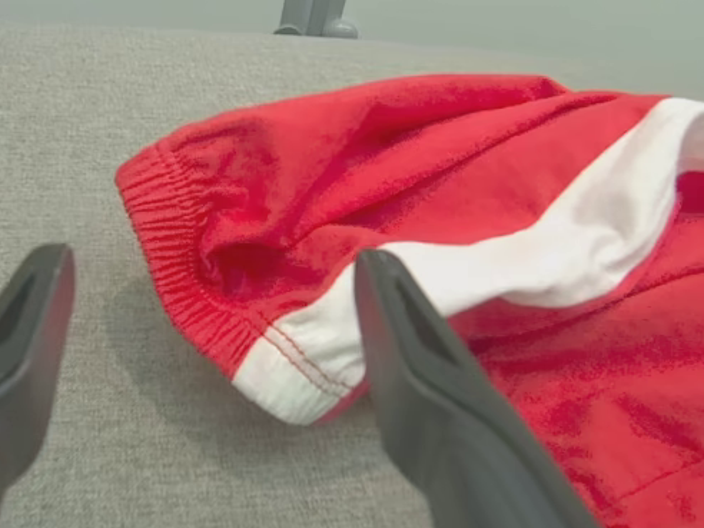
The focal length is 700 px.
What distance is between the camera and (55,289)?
8.8 cm

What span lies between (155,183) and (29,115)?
0.457 feet

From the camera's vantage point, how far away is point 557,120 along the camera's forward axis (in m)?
0.223

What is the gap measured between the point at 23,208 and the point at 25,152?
1.39 inches

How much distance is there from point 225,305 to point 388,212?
0.178 feet

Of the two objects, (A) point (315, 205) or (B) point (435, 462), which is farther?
(A) point (315, 205)

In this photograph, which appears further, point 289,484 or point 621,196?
point 621,196

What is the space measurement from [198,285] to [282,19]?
61.0 centimetres

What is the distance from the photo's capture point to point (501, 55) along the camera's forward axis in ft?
1.502

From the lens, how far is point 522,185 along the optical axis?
0.211 metres

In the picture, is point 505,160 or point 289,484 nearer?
point 289,484

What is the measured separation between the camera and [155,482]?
0.563 feet

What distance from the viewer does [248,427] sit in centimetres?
19.0

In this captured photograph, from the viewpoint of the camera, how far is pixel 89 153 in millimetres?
259

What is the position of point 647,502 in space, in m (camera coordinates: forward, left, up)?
(0.182, -0.067, -0.055)

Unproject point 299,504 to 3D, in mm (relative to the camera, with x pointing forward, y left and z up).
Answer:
(179, 13, -60)

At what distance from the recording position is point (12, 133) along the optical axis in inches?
10.08

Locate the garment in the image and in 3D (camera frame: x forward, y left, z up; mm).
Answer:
[565,312], at (190, -52, -12)
